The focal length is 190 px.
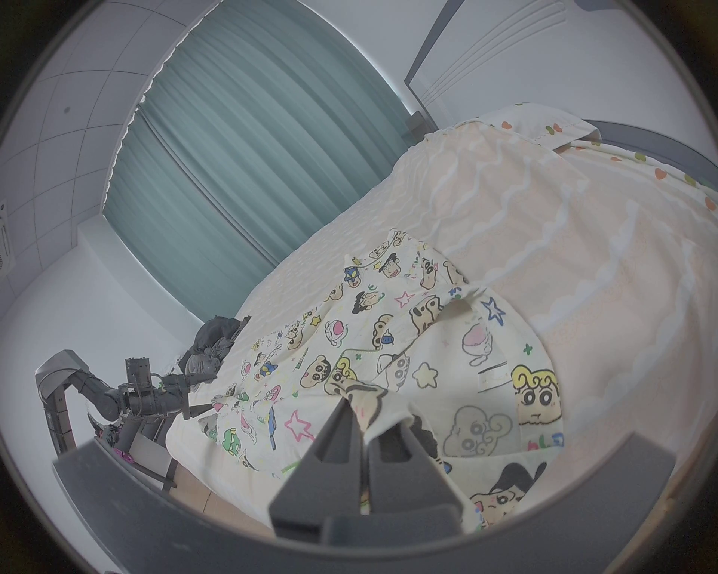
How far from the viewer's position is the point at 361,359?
220 millimetres

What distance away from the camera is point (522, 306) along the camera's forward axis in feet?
0.456

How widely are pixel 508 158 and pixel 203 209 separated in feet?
6.932

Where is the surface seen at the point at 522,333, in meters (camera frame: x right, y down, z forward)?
(0.119, 0.034, 0.112)

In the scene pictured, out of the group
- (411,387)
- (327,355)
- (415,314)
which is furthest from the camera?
(327,355)

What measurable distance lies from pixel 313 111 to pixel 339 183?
614mm

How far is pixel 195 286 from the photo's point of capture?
187.5 cm

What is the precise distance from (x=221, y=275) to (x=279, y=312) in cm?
174.7

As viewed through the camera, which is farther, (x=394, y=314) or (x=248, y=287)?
(x=248, y=287)

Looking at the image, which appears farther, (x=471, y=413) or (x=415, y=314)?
(x=415, y=314)

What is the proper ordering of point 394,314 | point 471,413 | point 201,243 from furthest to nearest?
1. point 201,243
2. point 394,314
3. point 471,413

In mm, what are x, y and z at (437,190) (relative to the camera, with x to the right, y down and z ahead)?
(151, -186, 331)

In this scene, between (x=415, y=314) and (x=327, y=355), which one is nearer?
(x=415, y=314)

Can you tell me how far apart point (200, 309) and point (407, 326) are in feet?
9.246

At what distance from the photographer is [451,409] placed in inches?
4.60

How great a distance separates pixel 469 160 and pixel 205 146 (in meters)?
1.970

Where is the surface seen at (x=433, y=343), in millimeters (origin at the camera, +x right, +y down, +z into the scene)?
(69, 52, 168)

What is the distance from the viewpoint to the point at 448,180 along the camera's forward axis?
0.313 m

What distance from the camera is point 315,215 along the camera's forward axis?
158.7 centimetres

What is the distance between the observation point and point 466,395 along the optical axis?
0.119 meters

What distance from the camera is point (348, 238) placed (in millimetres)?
685

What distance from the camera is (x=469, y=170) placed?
0.270 meters

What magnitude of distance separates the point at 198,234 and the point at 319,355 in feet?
6.800
